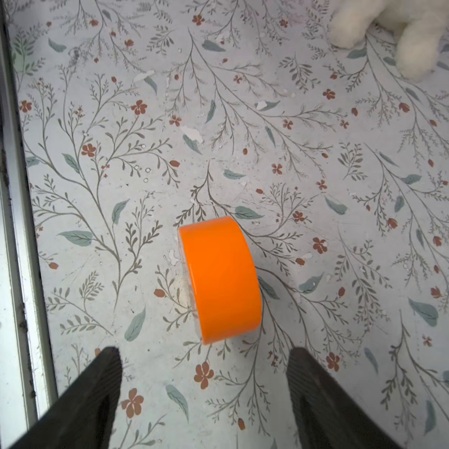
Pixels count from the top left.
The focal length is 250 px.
The lateral offset of the orange block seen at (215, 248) from the gripper fingertips is 0.5 cm to the right.
The forward offset of the orange block from the gripper's fingertips along the tool axis is 4.6 cm.
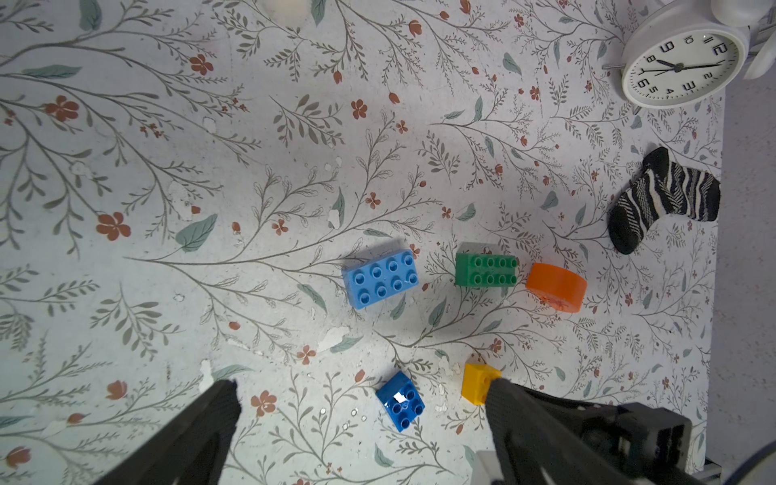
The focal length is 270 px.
The lateral offset of the small blue connector seen at (386, 277) from the gripper fingertips is 1.5 cm to the right.
The forward offset of the small blue connector seen at (386, 277) from the gripper's fingertips along the tool axis is 13.5 cm.
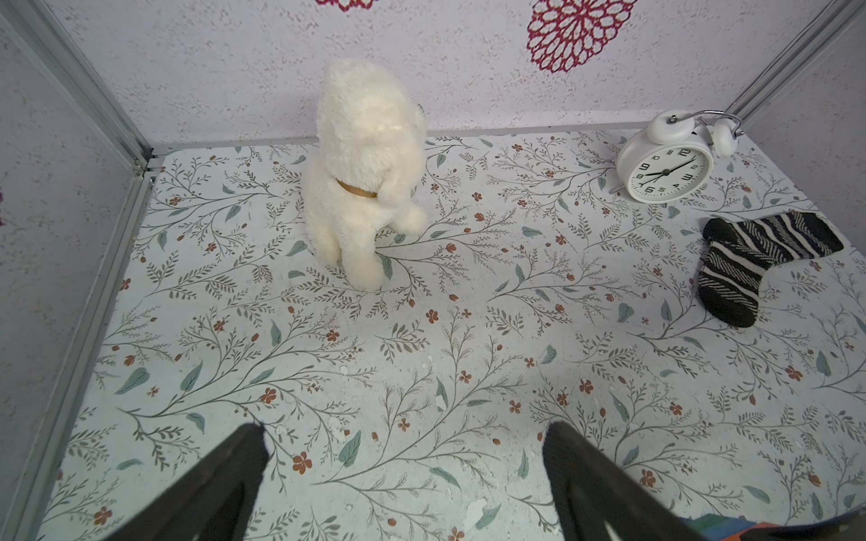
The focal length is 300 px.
The lateral offset of the white plush dog from the gripper fingertips is 4.3 cm to the left.
The forward offset of the white plush dog from the gripper's fingertips along the tool axis is 22.4 cm.
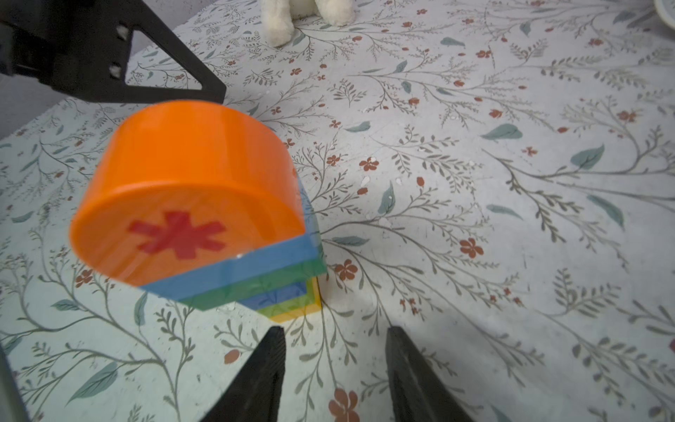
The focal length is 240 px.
The lateral offset of the orange block seen at (193, 195) from the gripper fingertips is 3.4 cm to the left.
